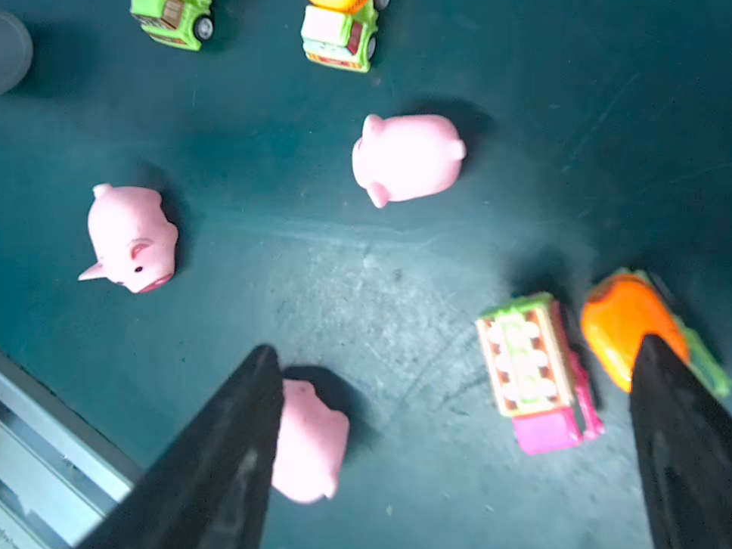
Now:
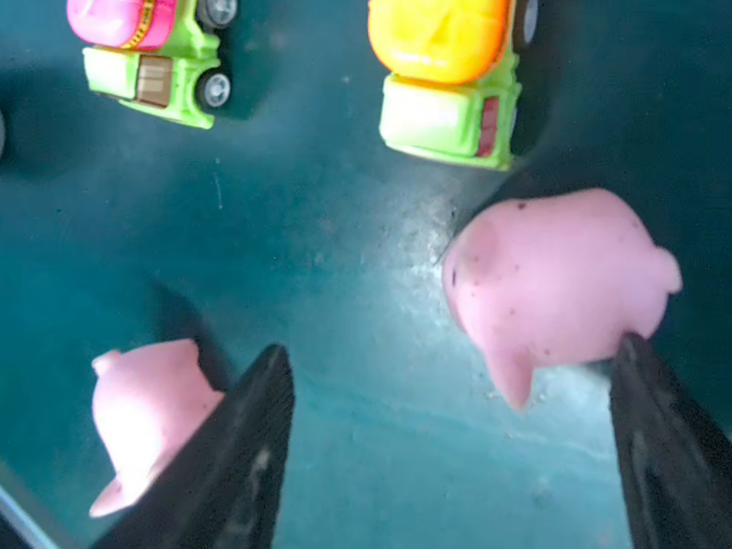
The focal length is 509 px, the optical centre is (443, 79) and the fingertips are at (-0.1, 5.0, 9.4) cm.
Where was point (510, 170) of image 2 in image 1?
[367, 72]
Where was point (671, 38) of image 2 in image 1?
[448, 10]
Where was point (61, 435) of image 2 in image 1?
[34, 280]
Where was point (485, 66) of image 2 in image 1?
[356, 2]
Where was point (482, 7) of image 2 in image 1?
out of view
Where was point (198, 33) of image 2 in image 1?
out of view
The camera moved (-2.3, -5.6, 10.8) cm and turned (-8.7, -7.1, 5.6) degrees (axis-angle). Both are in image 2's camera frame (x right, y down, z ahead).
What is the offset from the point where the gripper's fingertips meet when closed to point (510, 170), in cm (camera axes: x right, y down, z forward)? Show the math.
Same point in image 1: (367, 72)
Lens distortion: small
Without the rotation = (367, 72) rotated by (8.7, 7.1, -5.6) degrees = (426, -1)
Shift in y = -1 - 170 = -171 px
Pixels from centre = -1 - 79 = -80 px
Depth = (focal length × move down - pixels from centre × move ahead) / shift = (509 × (-5.6) - (-80) × 10.8) / (-171) = (-2850.4 - (-864)) / (-171) = -1986.4 / (-171) = 11.6 cm
Right of the camera ≈ 1.5 cm
Down from the camera ≈ 1.9 cm
From the fingertips = (right, down, depth) - fingertips = (1.5, 1.9, 11.6) - (-0.1, 5.0, 9.4) = (1.6, -3.1, 2.2) cm
Between the fingers? no
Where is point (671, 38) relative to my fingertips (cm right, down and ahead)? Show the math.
Same point in image 1: (448, 10)
Lens distortion: small
Without the rotation = (448, 10) rotated by (8.7, 7.1, -5.6) degrees = (502, -75)
Shift in x = 502 - 671 = -169 px
Pixels from centre = 502 - 443 = 59 px
Depth = (focal length × move right - pixels from centre × move ahead) / shift = (509 × (-2.3) - 59 × 10.8) / (-169) = (-1170.7 - 637.2) / (-169) = -1807.9 / (-169) = 10.7 cm
Right of the camera = (x - centre x) × depth / focal length = (671 - 443) × 10.7 / 509 = 4.8 cm
Down from the camera = (y - centre y) × depth / focal length = (38 - 79) × 10.7 / 509 = -0.9 cm
From the fingertips = (right, down, depth) - fingertips = (4.8, -0.9, 10.7) - (-0.1, 5.0, 9.4) = (4.9, -5.9, 1.3) cm
Between the fingers? no
